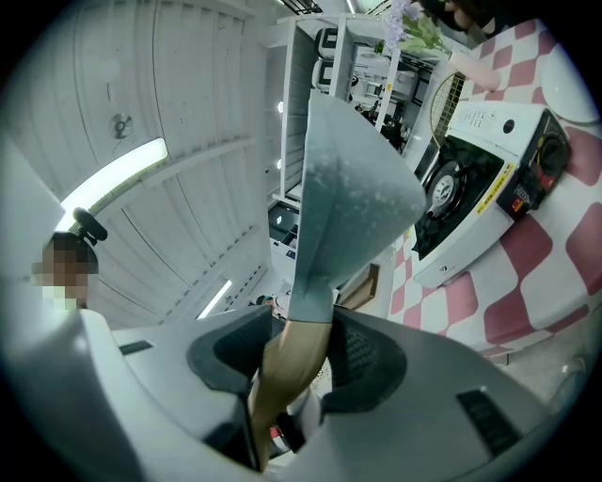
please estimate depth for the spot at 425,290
Approximately 25.3 centimeters.
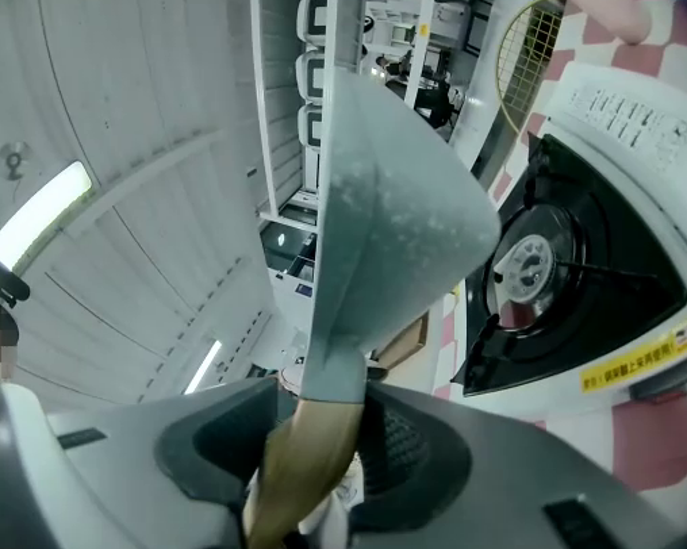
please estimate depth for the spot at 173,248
Approximately 165.9 centimeters.
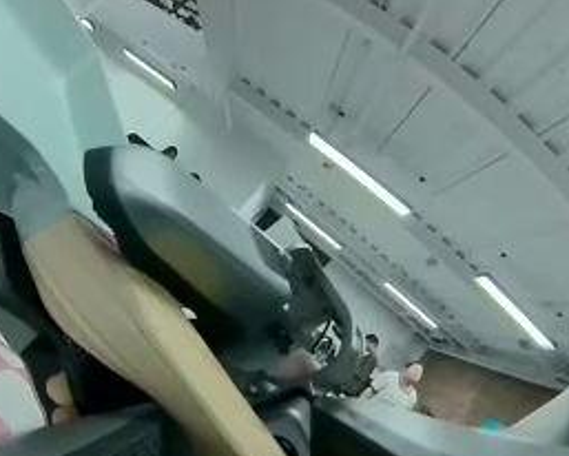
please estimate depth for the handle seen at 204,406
Approximately 7.6 centimeters.
